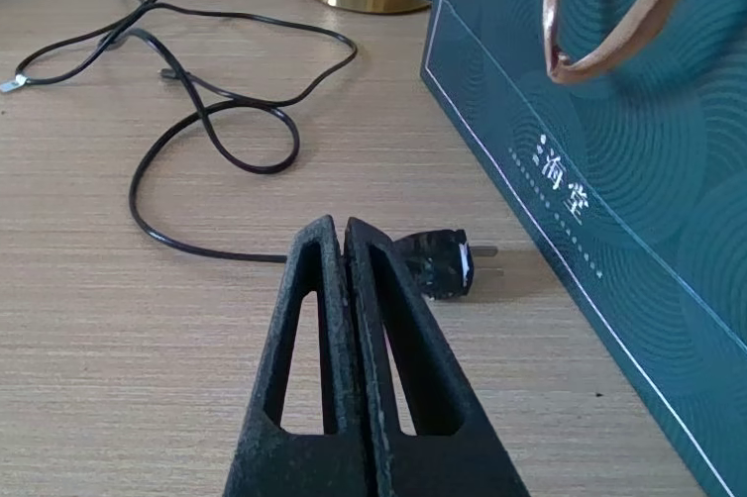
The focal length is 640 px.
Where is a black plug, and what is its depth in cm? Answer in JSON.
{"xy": [436, 251], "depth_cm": 28.8}
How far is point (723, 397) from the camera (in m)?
0.217
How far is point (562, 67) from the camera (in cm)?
21.7
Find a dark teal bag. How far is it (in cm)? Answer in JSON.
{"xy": [704, 175], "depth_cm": 20.7}
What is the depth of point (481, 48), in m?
0.333
